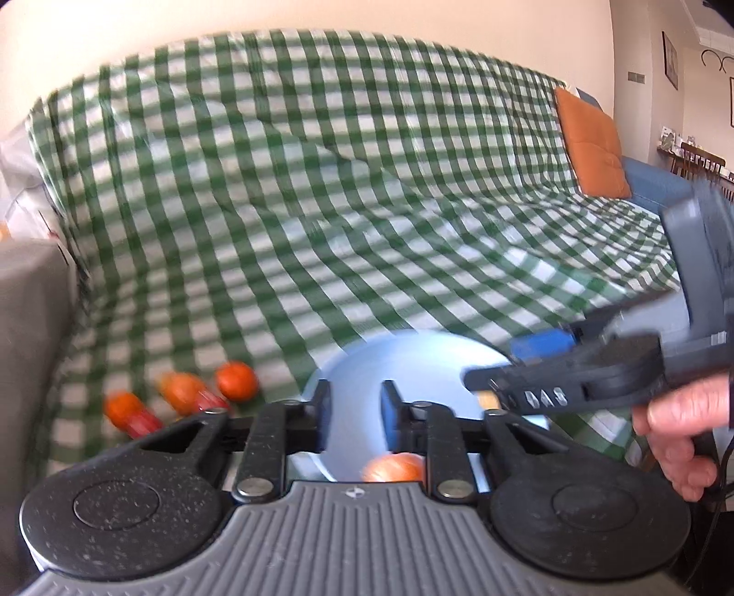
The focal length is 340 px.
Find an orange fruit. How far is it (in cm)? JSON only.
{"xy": [235, 377], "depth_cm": 29.4}
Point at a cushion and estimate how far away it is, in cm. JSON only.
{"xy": [590, 131], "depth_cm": 91.3}
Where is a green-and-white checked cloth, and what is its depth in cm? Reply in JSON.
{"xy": [271, 199], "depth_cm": 57.5}
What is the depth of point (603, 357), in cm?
12.7
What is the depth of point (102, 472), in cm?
5.2
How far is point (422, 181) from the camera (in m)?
0.71
